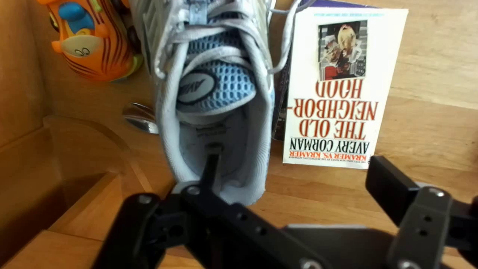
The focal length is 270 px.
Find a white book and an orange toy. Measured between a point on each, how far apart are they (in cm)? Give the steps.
White book: pixel (343, 101), depth ≈ 30.0 cm
Orange toy: pixel (90, 45), depth ≈ 29.8 cm
Gap across the image ≈ 28.3 cm
Depth gap = 30.0 - 29.8 = 0.2 cm
Distance = sqrt(gap across the image^2 + depth gap^2) = sqrt(28.3^2 + 0.2^2) = 28.3 cm
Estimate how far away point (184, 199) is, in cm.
11.0
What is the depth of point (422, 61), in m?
0.316
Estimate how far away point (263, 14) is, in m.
0.166
